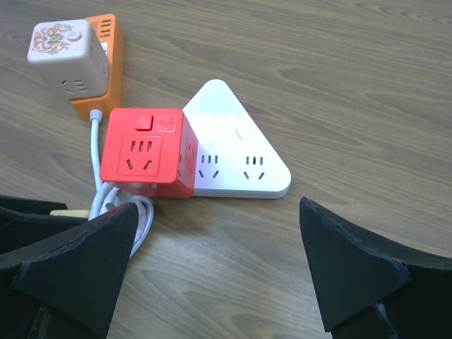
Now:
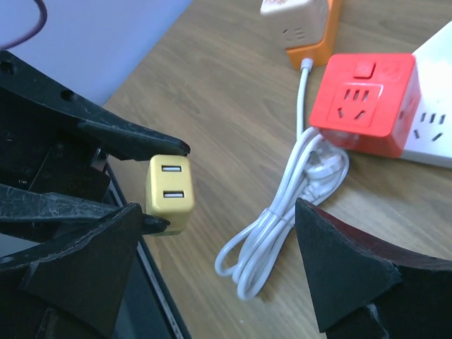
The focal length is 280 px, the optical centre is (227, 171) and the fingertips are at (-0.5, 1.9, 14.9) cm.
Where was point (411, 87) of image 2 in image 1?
[186, 136]
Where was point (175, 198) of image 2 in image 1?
out of view
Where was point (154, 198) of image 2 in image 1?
out of view
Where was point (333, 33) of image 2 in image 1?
[119, 86]
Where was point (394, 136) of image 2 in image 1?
[181, 180]
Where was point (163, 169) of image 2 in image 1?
out of view
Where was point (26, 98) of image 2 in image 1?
out of view
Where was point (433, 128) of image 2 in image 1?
[212, 167]
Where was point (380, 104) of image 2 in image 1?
[163, 153]
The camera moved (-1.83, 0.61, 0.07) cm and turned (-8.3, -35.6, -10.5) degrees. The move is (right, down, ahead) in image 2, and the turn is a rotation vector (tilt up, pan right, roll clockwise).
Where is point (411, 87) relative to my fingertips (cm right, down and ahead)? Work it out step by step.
Same point in image 1: (186, 136)
Lens distortion: small, but the parallax is too slight for a reliable depth
Depth by eye ≈ 18.4 cm
Right of the camera ≈ 12.3 cm
Down from the camera ≈ -5.6 cm
From the fingertips = (right, down, depth) - fingertips = (12.3, -5.6, 18.4) - (-0.5, 1.9, 14.9) = (12.8, -7.5, 3.5) cm
Would the fingertips close on that exact spot? no
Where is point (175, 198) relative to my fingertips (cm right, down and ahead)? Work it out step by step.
Same point in image 1: out of view, so can't triangulate
Depth by eye ≈ 16.6 cm
Right of the camera = (x - centre x) * depth / focal length = (175 - 227) * 16.6 / 280 = -3.1 cm
Down from the camera = (y - centre y) * depth / focal length = (198 - 171) * 16.6 / 280 = 1.6 cm
From the fingertips = (right, down, depth) - fingertips = (-3.1, 1.6, 16.6) - (-0.5, 1.9, 14.9) = (-2.6, -0.3, 1.7) cm
Would the fingertips close on that exact spot? maybe
